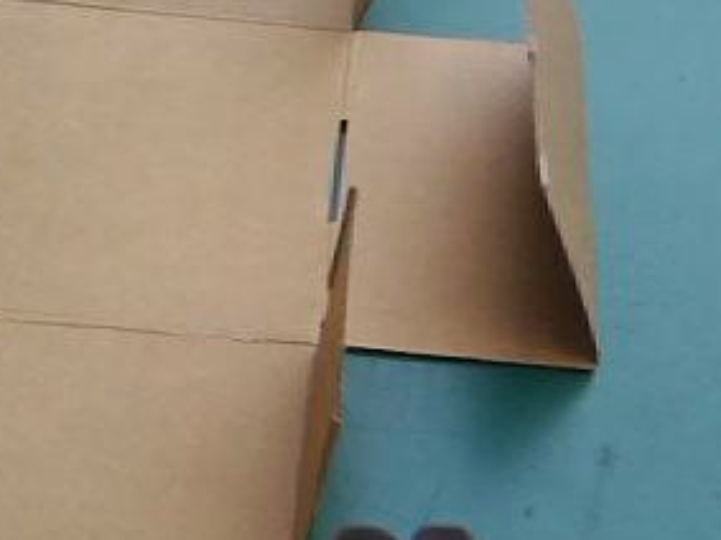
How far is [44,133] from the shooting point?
52.3 centimetres

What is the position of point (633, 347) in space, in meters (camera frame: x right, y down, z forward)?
(0.102, 0.029, 0.468)

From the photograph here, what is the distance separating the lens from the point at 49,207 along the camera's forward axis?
49.7 cm

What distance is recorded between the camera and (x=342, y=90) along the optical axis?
1.806ft

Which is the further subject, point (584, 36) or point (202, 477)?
point (584, 36)

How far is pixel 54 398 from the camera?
0.439m

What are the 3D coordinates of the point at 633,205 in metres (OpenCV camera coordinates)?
(0.112, -0.027, 0.516)

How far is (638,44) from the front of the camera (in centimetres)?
58.3

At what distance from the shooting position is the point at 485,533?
41.4cm

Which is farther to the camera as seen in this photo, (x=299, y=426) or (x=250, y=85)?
(x=250, y=85)

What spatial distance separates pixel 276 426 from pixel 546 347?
0.105 m

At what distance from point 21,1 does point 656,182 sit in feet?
0.964

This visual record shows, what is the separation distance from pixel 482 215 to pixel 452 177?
0.024 meters

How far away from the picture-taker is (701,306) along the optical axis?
48.3 centimetres

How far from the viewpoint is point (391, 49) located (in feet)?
1.871

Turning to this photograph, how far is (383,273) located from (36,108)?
0.167 meters

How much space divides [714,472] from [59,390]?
0.229 meters

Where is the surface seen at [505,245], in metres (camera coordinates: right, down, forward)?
(0.058, -0.010, 0.497)

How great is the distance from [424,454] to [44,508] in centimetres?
12.7

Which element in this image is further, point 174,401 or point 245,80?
point 245,80

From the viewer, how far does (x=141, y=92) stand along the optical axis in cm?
54.2
